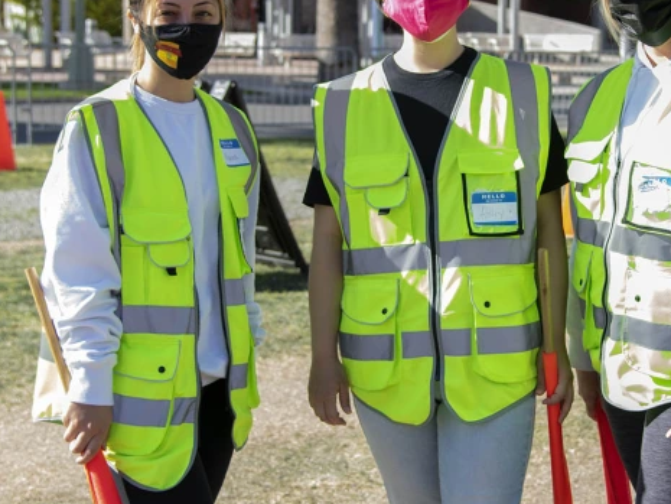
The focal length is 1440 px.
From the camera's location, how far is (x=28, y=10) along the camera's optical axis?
1840 inches

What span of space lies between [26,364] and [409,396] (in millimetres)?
4425

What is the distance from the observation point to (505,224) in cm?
327

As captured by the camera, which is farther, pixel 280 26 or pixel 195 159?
pixel 280 26

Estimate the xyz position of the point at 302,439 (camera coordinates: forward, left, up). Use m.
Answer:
(6.14, 0.14, -0.80)

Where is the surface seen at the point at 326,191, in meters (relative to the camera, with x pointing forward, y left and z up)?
(3.44, 0.02, 0.14)

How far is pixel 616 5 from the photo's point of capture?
3277 mm

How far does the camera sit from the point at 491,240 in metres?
3.28

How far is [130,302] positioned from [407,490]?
2.60 feet

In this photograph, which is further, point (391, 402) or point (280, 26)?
point (280, 26)

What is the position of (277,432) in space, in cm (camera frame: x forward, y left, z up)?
(625, 25, -78)

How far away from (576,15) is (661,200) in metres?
60.0

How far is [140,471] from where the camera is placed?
3.24 m

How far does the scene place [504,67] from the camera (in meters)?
3.37

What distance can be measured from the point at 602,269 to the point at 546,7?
59638 mm

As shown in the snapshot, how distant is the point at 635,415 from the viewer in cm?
321

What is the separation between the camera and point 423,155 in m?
3.31

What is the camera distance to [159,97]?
11.1 feet

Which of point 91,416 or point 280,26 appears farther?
point 280,26

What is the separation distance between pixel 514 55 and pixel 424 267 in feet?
81.6

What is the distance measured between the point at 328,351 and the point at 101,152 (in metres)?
0.71
